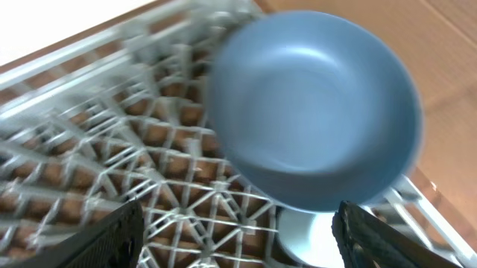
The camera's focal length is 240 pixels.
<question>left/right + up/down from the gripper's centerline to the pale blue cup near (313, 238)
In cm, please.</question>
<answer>Right: 8.5 centimeters / down: 14.8 centimeters.</answer>
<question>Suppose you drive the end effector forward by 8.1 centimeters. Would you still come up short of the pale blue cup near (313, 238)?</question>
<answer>Yes.</answer>
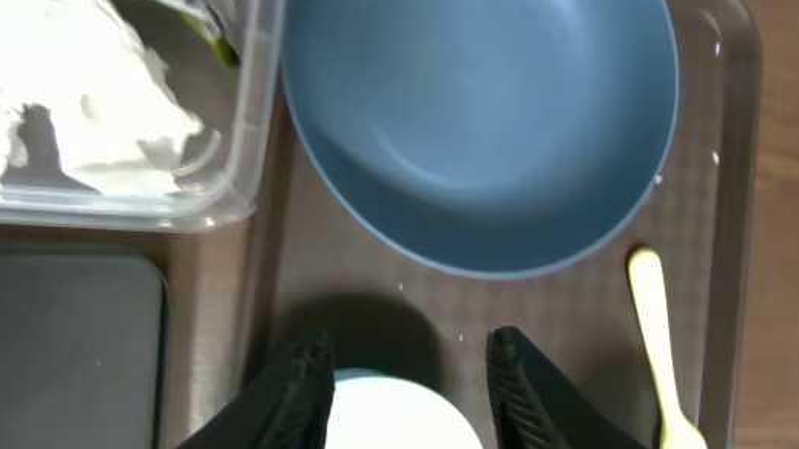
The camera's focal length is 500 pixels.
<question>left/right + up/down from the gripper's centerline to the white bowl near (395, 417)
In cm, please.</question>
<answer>Left: 0.4 centimeters / down: 11.9 centimeters.</answer>
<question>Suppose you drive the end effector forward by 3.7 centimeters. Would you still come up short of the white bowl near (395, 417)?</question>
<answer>Yes.</answer>
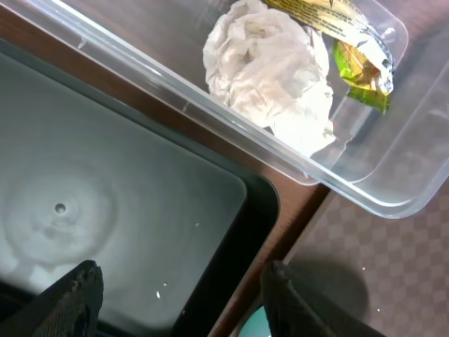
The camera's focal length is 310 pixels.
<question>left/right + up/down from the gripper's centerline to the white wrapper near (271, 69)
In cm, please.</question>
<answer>Right: 5.2 centimeters / up: 4.7 centimeters.</answer>
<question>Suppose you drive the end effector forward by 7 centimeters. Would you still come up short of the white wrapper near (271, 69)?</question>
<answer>Yes.</answer>
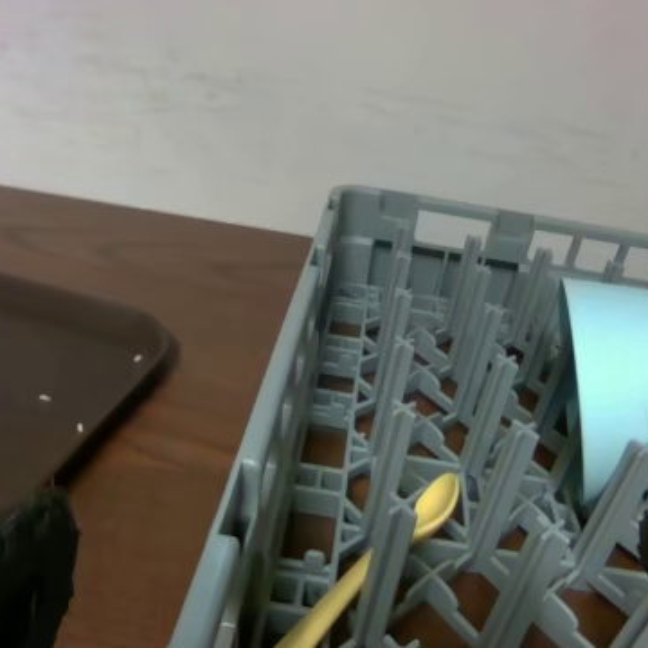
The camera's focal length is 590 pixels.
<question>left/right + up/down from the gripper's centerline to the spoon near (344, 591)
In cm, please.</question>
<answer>Left: 0.3 centimeters / down: 12.7 centimeters.</answer>
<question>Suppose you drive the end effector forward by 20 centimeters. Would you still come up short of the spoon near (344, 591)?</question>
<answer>No.</answer>
